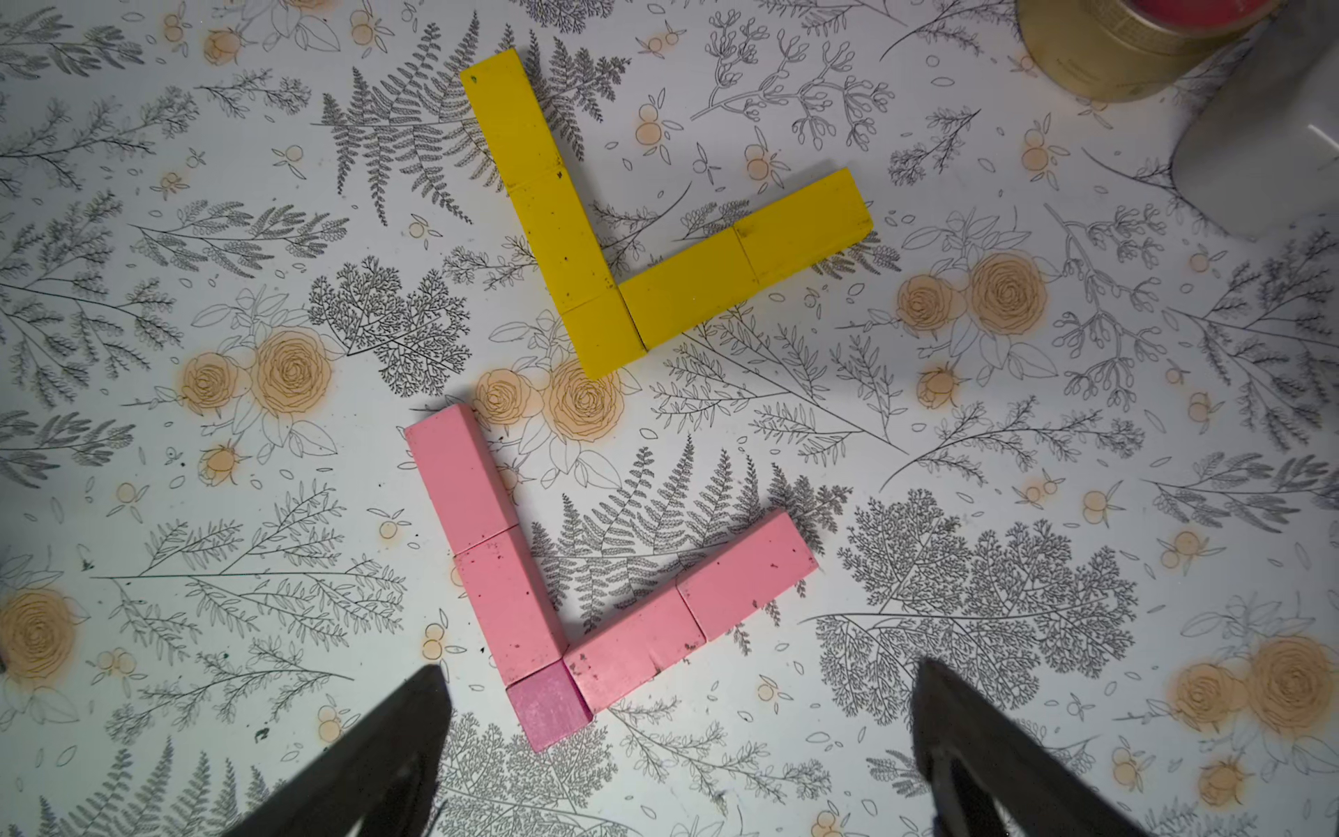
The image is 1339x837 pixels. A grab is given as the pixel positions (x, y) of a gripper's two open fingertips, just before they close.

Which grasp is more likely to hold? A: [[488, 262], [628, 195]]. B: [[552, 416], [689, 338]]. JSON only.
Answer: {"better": "A", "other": "finger_hits_object"}

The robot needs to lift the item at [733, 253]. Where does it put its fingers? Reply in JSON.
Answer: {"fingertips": [[637, 252], [683, 366]]}

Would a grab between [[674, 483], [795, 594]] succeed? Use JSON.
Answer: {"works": false, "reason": "off_balance"}

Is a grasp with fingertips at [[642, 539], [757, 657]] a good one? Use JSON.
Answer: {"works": true}

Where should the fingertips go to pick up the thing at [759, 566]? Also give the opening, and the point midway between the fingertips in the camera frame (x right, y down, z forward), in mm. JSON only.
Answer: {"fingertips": [[651, 558], [728, 652]], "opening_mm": 56, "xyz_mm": [7, 83, 228]}

